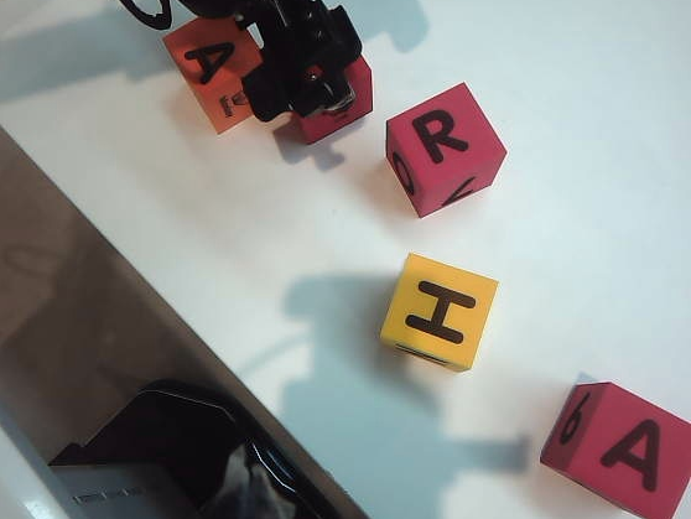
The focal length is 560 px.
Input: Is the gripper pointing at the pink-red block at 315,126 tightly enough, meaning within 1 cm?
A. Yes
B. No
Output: B
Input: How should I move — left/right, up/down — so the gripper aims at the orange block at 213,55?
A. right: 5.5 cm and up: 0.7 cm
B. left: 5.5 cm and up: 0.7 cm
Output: B
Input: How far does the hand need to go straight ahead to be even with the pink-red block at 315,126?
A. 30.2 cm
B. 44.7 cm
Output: A
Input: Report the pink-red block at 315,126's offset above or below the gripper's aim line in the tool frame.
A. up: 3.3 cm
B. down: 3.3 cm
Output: B
